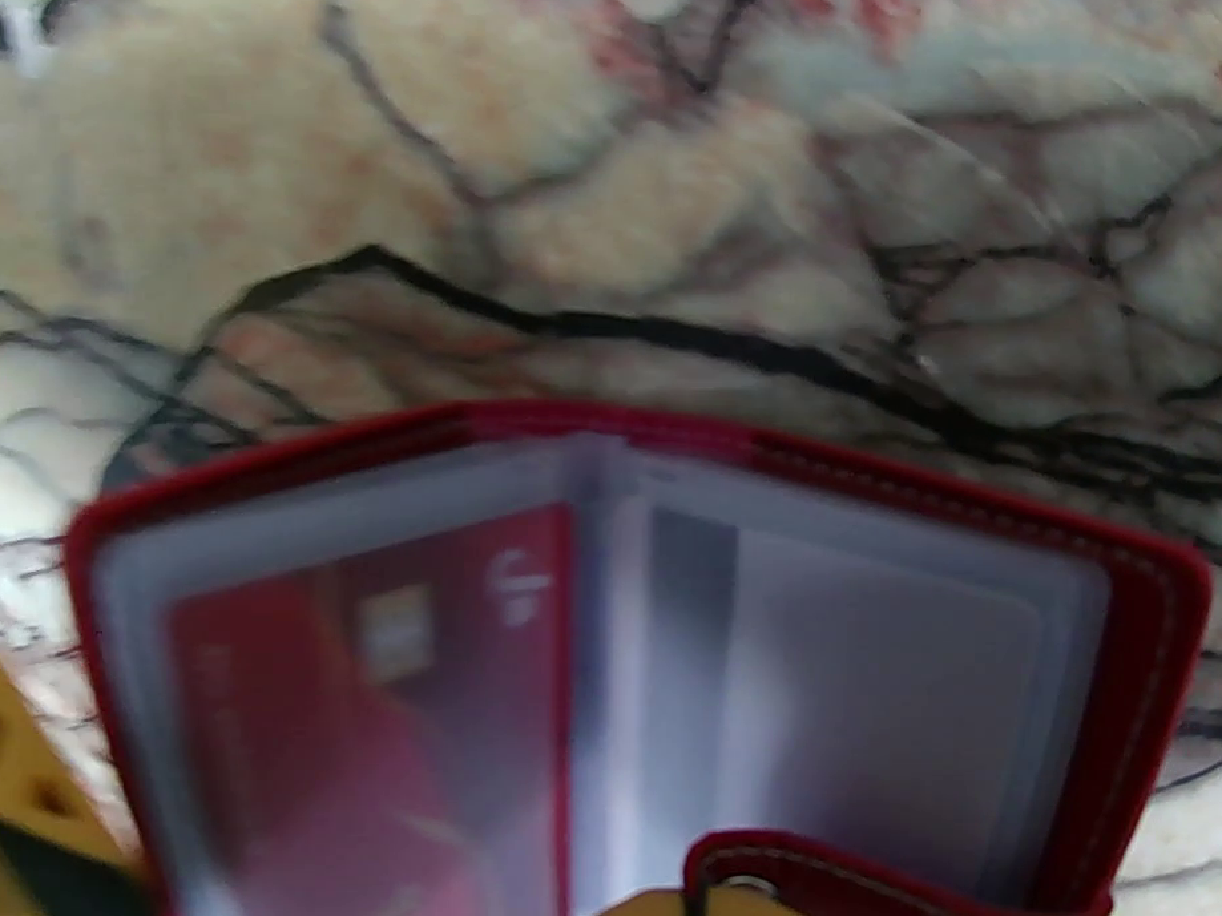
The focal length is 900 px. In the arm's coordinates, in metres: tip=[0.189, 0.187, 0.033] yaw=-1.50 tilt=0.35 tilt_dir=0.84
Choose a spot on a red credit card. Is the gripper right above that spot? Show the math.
Red credit card: at (372, 707)
Spot straight below the gripper: (720, 858)
Error right in the image ≈ -0.039 m
Error up in the image ≈ 0.016 m
Image right, in the arm's axes = (cos(yaw), sin(yaw)) = (cos(-1.50), sin(-1.50)) = (0.071, -0.997)
Image up, in the arm's axes = (-sin(yaw), cos(yaw)) = (0.997, 0.071)
Move = error right × image right + error up × image up = -0.039 × (0.071, -0.997) + 0.016 × (0.997, 0.071) = (0.013, 0.040) m
Goal = tip + move = (0.189, 0.187) + (0.013, 0.040) = (0.202, 0.227) m
Distance to move = √(0.013² + 0.040²) = 0.042 m
Lined up (within 0.02 m)? 0.042 ≥ 0.02, so no
